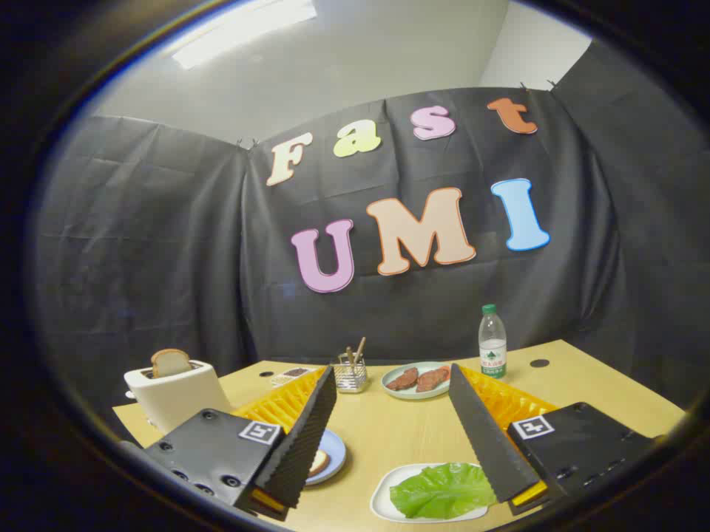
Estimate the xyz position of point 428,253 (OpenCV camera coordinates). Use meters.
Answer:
(0.257, -0.051, 0.825)

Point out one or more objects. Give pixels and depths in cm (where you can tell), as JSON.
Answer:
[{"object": "small dish", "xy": [290, 374]}, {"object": "clear water bottle", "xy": [492, 343]}, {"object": "wooden table", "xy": [404, 437], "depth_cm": 32.4}, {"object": "blue plate", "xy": [333, 457]}, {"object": "white toaster", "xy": [175, 391]}, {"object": "green lettuce leaf", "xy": [444, 490]}]

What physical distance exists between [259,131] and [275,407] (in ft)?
5.583

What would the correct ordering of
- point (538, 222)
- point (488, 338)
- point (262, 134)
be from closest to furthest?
point (488, 338)
point (538, 222)
point (262, 134)

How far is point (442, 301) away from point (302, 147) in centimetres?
110.6

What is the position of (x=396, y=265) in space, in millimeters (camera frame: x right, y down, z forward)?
(150, -2, 870)

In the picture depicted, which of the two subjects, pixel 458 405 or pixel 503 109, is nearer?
pixel 458 405

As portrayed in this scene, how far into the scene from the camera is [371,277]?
35.69 inches

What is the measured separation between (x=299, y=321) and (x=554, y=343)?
3.225 ft

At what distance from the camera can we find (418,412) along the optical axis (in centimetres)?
40.4

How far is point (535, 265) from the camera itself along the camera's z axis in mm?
652

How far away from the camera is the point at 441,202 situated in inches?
32.26

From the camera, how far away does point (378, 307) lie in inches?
34.93

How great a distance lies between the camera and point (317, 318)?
98.7cm

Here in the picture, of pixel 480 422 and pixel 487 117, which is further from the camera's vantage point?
pixel 487 117

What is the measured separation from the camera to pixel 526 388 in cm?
36.3

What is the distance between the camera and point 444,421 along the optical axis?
34.6 centimetres

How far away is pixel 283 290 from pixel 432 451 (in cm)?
94.2
